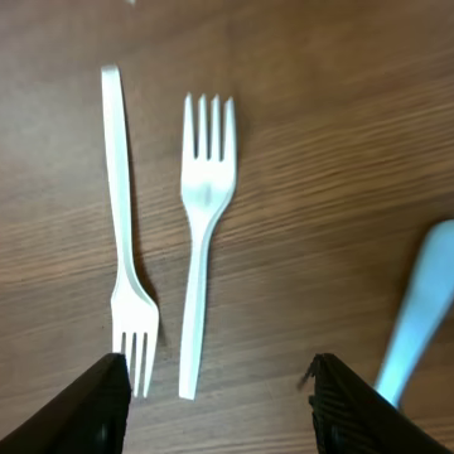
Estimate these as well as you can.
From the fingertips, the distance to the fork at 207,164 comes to 13 cm.
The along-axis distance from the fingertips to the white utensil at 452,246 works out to 10 cm.
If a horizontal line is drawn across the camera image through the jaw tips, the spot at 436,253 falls above it.
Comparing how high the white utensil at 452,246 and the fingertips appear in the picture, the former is higher.
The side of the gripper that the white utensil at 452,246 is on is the right.
